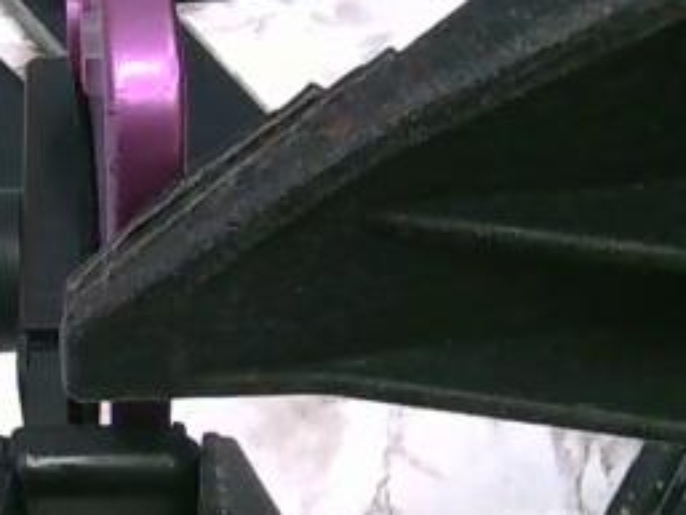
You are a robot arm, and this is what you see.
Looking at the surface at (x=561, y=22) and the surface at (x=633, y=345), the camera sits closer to the surface at (x=561, y=22).
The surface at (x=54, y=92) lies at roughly 160 millimeters from the camera.
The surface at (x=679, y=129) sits 102 millimeters from the camera.
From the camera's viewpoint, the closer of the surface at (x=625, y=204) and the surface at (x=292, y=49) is the surface at (x=625, y=204).
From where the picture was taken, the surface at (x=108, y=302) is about 104 millimeters away.
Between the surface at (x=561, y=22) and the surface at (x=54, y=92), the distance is 94 millimeters.
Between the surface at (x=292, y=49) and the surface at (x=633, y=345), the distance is 463 millimeters.
